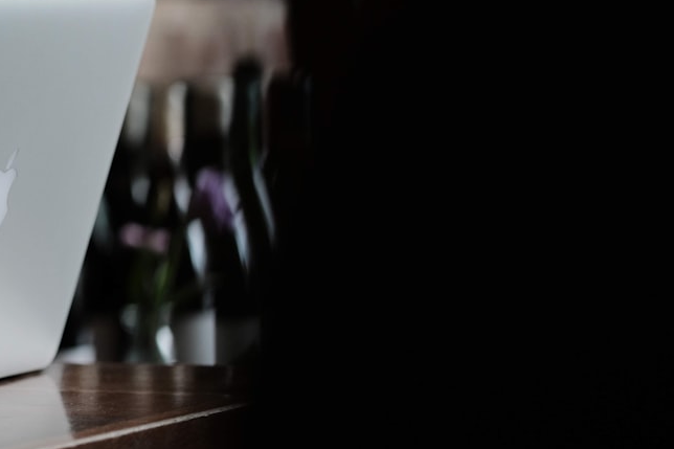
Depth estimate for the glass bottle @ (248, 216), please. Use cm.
203.7 cm
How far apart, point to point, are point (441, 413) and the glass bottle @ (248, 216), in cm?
123.7 cm
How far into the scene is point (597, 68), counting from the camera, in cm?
77.9 cm
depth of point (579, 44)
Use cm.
77.9 cm
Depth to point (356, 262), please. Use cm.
78.8 cm
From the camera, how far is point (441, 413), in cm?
80.1 cm
